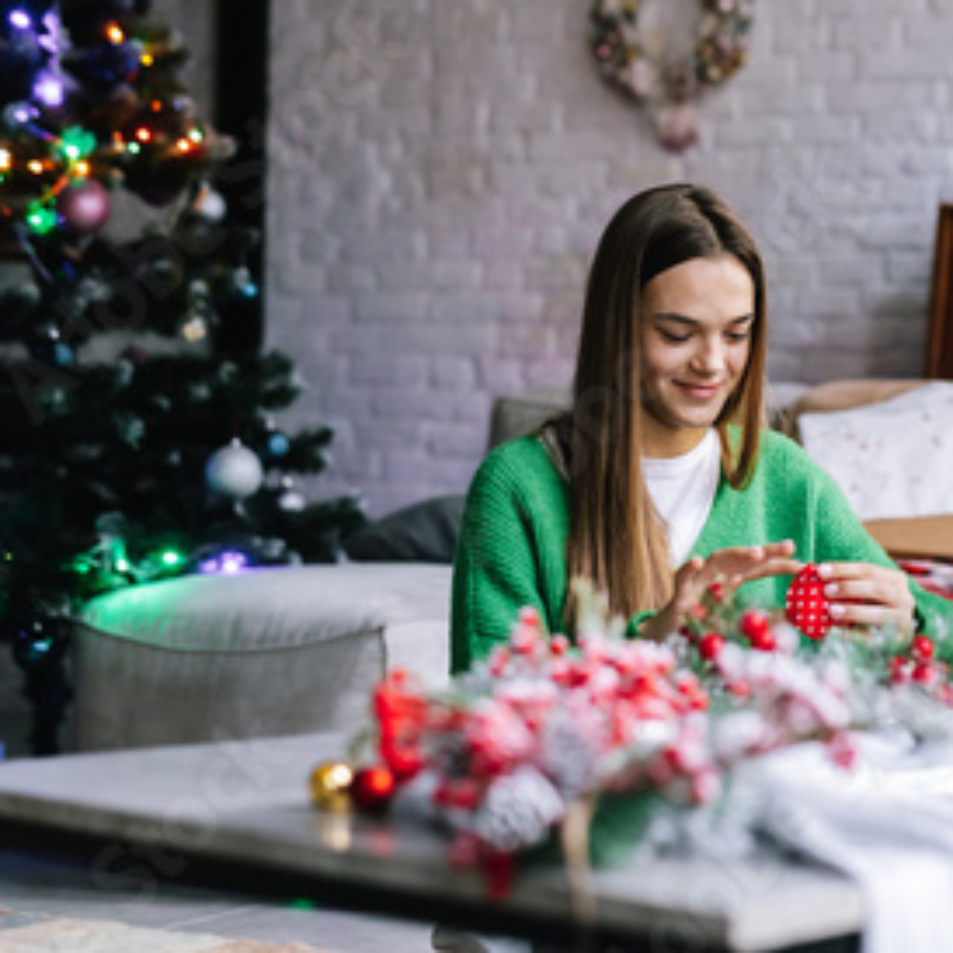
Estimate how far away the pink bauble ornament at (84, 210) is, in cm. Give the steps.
Edge pixels: (87, 178), (86, 234)
Actual span ≈ 12.4 cm
Span in the image = √((87 − 86)² + (234 − 178)²) = 56 px
Focal length ≈ 2040 px
Depth = focal length × actual span ÷ span in the image = 2040 × 12.4 ÷ 56 = 451.7 cm
